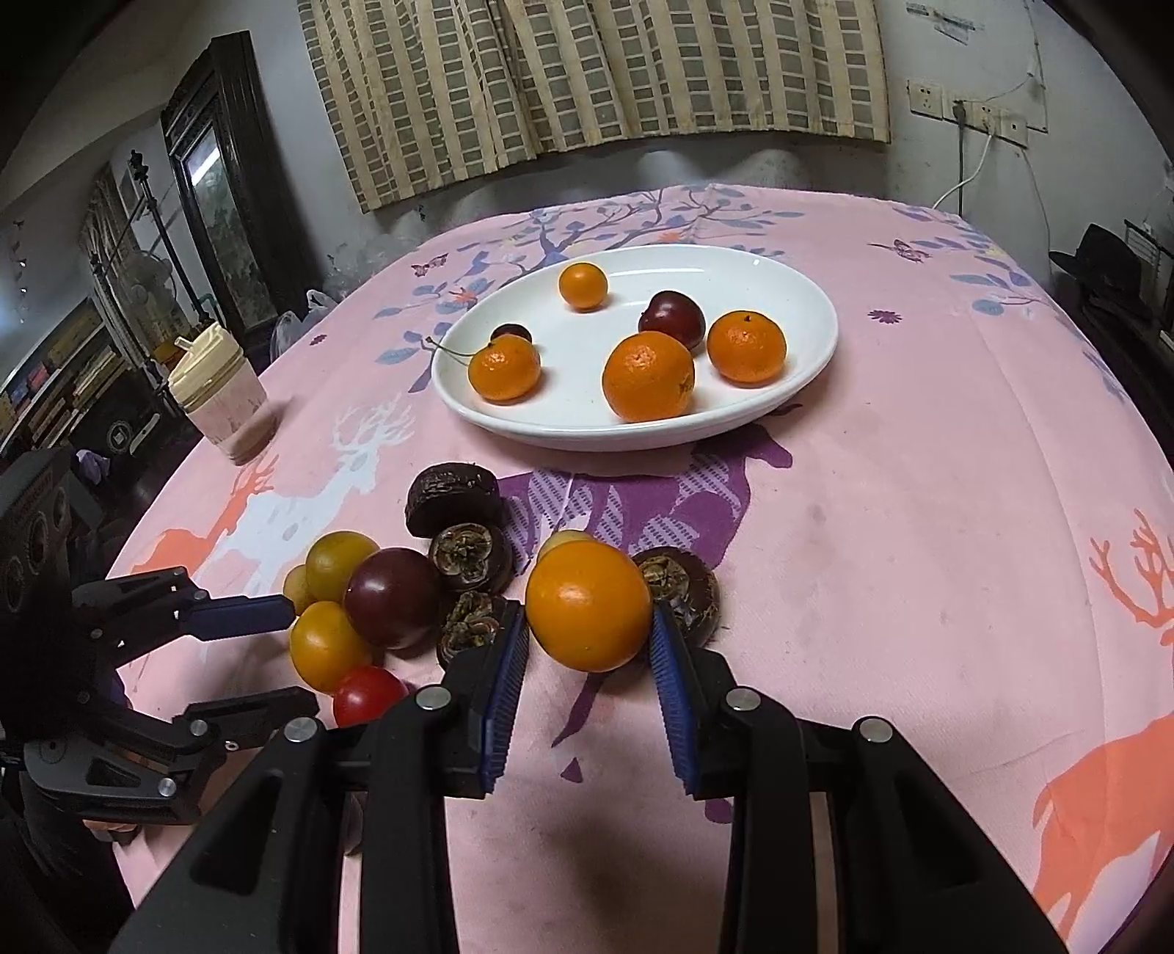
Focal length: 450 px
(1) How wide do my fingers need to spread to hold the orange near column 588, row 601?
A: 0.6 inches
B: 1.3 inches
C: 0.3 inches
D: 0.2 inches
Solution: B
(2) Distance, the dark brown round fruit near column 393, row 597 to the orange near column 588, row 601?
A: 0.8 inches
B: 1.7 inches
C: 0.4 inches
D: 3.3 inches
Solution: D
